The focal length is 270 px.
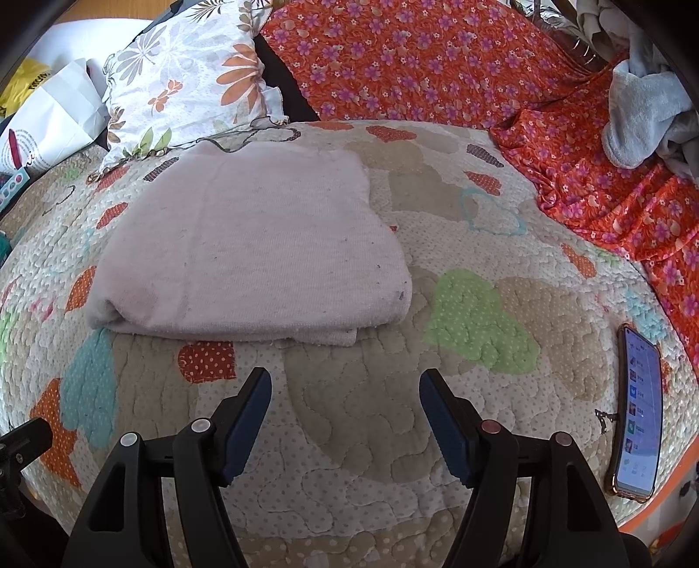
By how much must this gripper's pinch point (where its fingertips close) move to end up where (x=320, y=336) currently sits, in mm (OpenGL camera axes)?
(-15, 17, -13)

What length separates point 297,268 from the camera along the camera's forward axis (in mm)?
149

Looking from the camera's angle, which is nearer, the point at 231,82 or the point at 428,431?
the point at 428,431

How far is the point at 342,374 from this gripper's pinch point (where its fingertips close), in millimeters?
13

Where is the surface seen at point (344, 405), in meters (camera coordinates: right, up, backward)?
(-0.001, -0.054, -0.130)

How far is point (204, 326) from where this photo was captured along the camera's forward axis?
129 millimetres

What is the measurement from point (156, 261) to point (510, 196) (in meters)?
0.40

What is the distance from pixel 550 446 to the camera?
0.181 ft

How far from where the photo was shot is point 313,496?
10.1 cm

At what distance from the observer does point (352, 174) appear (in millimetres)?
211

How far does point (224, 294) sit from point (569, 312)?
10.57 inches

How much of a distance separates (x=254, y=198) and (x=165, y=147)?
0.40 m

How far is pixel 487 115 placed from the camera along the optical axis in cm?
44.2

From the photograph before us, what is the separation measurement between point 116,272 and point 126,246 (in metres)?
0.02

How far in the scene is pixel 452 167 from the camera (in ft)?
1.07

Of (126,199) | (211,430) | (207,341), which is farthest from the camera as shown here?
(126,199)

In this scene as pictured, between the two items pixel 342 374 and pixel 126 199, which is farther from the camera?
pixel 126 199

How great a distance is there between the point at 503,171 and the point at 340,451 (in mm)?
449

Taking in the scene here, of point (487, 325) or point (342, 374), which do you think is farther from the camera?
point (487, 325)

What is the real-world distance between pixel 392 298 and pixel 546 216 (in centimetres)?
31.0

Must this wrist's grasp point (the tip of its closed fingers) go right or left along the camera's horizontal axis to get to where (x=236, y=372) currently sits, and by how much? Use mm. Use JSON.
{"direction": "left", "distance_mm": 62}

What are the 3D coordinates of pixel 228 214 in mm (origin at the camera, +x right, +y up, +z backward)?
(-82, 60, -170)

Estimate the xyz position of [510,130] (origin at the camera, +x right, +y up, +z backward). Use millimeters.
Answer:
(339, 348, -391)

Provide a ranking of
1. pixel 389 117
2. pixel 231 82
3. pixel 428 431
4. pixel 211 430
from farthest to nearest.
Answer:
1. pixel 389 117
2. pixel 231 82
3. pixel 428 431
4. pixel 211 430

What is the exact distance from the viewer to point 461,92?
41.6 cm

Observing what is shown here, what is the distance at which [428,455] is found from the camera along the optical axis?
0.12 meters

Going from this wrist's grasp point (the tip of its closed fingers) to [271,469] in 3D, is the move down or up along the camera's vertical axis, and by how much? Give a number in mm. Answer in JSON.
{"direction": "down", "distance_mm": 45}
